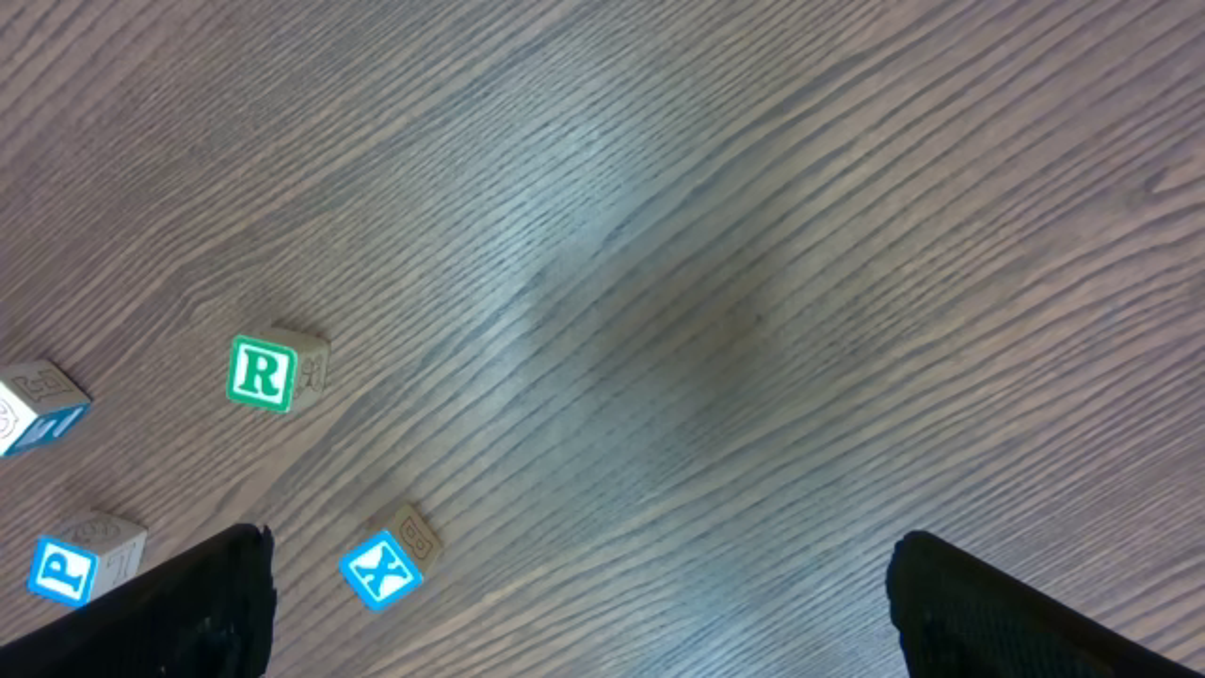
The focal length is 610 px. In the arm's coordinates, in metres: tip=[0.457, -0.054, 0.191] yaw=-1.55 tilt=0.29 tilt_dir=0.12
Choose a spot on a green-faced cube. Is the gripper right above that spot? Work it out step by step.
Green-faced cube: at (277, 356)
Where the gripper would land: (611, 353)
Offset right in the image: about -0.146 m
Offset up in the image: about 0.001 m
Image right, in the arm's axes = (cos(yaw), sin(yaw)) = (cos(-1.55), sin(-1.55)) = (0.021, -1.000)
Image up, in the arm's axes = (-sin(yaw), cos(yaw)) = (1.000, 0.021)
Move = offset right * image right + offset up * image up = -0.146 * (0.021, -1.000) + 0.001 * (1.000, 0.021) = (-0.002, 0.146) m
Goal = tip + move = (0.457, -0.054) + (-0.002, 0.146) = (0.455, 0.092) m
Length of the move = sqrt((-0.002)^2 + 0.146^2) = 0.146 m
Lined up (within 0.02 m)? 0.146 >= 0.02, so no
